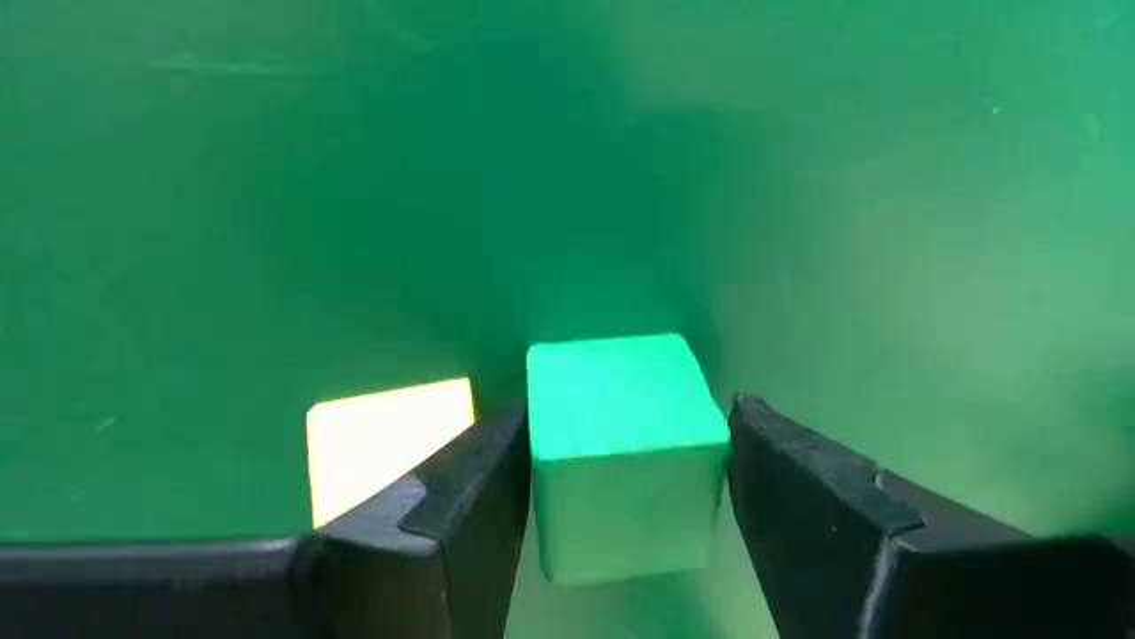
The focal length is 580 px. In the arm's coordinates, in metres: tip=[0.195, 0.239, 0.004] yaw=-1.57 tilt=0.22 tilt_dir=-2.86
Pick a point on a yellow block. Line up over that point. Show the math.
Yellow block: pixel (391, 442)
Spot straight below the gripper: (634, 417)
Error right in the picture: about -0.046 m
Error up in the picture: about -0.003 m
Picture right, in the arm's axes = (cos(yaw), sin(yaw)) = (cos(-1.57), sin(-1.57)) = (0.001, -1.000)
Picture up, in the arm's axes = (-sin(yaw), cos(yaw)) = (1.000, 0.001)
Move = error right * picture right + error up * picture up = -0.046 * (0.001, -1.000) + (-0.003) * (1.000, 0.001) = (-0.003, 0.046) m
New position = tip + move = (0.195, 0.239) + (-0.003, 0.046) = (0.192, 0.285) m
Length of the move = sqrt((-0.003)^2 + 0.046^2) = 0.046 m
Lined up before the move (within 0.02 m)? 0.046 >= 0.02, so no
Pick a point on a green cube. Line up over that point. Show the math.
Green cube: pixel (625, 442)
Spot straight below the gripper: (634, 417)
Error right in the picture: about -0.004 m
Error up in the picture: about 0.010 m (measured in the arm's xy plane; from this camera angle, the point appears below the landing spot)
Picture right, in the arm's axes = (cos(yaw), sin(yaw)) = (cos(-1.57), sin(-1.57)) = (0.001, -1.000)
Picture up, in the arm's axes = (-sin(yaw), cos(yaw)) = (1.000, 0.001)
Move = error right * picture right + error up * picture up = -0.004 * (0.001, -1.000) + 0.010 * (1.000, 0.001) = (0.010, 0.004) m
New position = tip + move = (0.195, 0.239) + (0.010, 0.004) = (0.205, 0.243) m
Length of the move = sqrt(0.010^2 + 0.004^2) = 0.011 m
Lined up before the move (within 0.02 m)? 0.011 < 0.02, so yes
